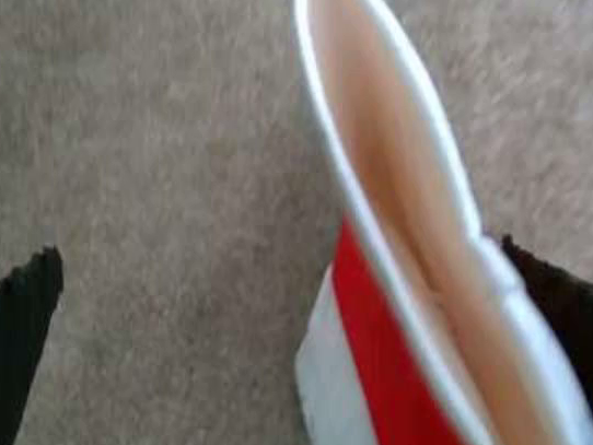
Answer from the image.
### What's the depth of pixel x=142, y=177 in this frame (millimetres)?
Maybe 178 millimetres.

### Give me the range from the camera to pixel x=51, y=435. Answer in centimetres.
15.6 centimetres from the camera.

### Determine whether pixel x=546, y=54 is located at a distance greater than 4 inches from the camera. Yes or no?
Yes.

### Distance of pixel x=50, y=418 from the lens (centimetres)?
The depth is 15.7 centimetres.

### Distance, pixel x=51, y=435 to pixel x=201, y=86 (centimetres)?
Approximately 10.0 centimetres.

